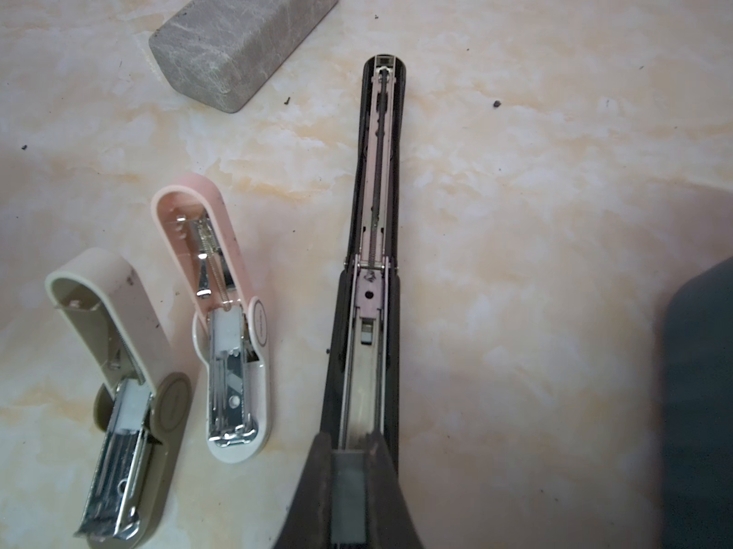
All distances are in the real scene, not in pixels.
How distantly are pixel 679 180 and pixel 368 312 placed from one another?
209 mm

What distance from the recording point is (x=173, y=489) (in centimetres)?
12.8

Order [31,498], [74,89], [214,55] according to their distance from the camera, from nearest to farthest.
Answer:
[31,498], [214,55], [74,89]

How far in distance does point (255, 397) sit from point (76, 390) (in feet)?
0.309

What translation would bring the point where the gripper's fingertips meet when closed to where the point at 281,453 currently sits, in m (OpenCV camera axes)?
(-0.030, 0.024, 0.040)

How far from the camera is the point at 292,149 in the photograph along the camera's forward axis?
20.5 centimetres

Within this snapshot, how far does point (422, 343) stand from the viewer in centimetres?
15.5

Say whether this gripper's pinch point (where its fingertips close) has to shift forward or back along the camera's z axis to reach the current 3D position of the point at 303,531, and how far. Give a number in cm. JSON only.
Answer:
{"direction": "back", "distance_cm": 3.5}

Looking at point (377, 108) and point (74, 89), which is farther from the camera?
point (74, 89)

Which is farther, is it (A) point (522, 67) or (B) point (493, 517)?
(A) point (522, 67)

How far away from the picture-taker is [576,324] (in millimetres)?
161

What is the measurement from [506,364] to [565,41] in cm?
24.8

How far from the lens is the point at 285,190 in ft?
0.628

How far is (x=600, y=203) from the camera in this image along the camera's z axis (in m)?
0.191

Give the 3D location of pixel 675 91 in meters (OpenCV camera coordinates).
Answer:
(0.212, -0.119, 0.229)

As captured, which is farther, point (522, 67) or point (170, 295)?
point (522, 67)

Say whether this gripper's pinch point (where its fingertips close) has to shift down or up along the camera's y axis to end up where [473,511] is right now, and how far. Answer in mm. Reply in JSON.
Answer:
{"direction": "down", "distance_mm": 40}

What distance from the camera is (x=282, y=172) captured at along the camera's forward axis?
0.647 ft

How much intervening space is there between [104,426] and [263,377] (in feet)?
0.214

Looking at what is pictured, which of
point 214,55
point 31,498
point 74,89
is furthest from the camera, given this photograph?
point 74,89

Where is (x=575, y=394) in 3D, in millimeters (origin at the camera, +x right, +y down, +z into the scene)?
(95, 52, 148)

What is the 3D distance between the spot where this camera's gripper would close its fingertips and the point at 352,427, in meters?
0.022

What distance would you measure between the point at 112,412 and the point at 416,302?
144mm

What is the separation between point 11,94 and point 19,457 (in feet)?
0.867

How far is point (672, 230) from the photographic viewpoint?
0.604 ft

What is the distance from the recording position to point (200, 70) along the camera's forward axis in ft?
0.628

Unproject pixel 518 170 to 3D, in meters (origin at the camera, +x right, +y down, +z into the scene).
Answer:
(0.094, -0.061, 0.200)
